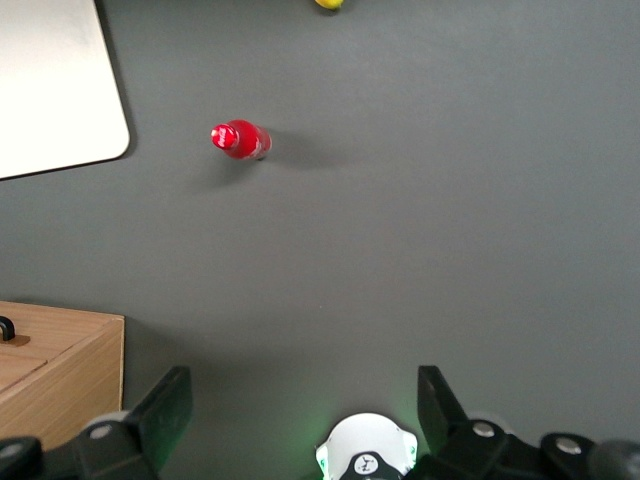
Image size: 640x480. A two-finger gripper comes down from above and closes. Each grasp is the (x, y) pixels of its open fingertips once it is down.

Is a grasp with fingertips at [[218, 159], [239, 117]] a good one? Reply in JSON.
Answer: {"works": true}

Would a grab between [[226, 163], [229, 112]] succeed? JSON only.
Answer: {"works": true}

